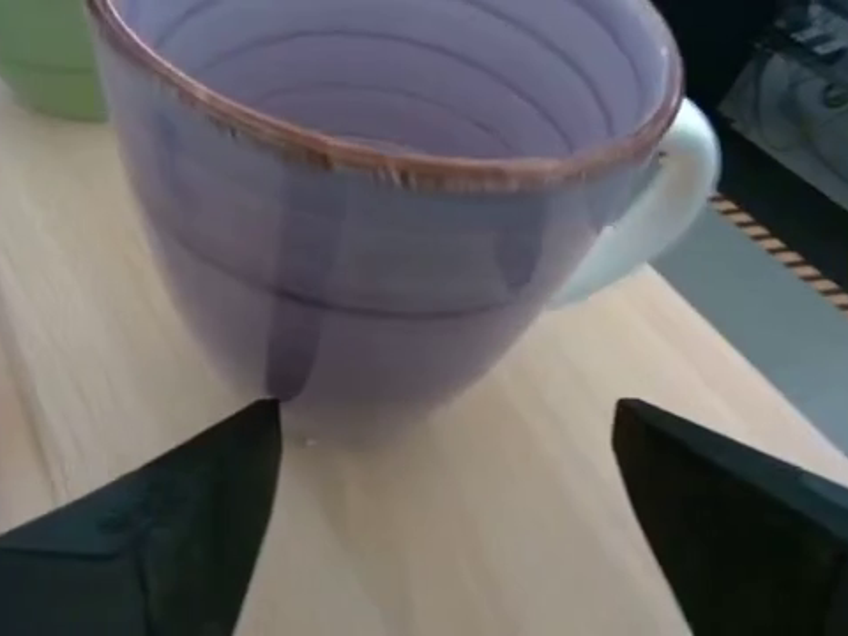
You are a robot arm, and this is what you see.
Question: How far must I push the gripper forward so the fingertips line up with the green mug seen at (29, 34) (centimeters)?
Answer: Approximately 9.9 centimeters

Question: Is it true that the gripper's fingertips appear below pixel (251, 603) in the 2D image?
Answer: No

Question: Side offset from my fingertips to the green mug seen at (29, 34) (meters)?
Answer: Left: 0.125 meters

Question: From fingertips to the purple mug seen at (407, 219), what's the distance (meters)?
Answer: Approximately 0.053 meters

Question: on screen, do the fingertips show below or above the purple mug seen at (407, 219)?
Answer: Below

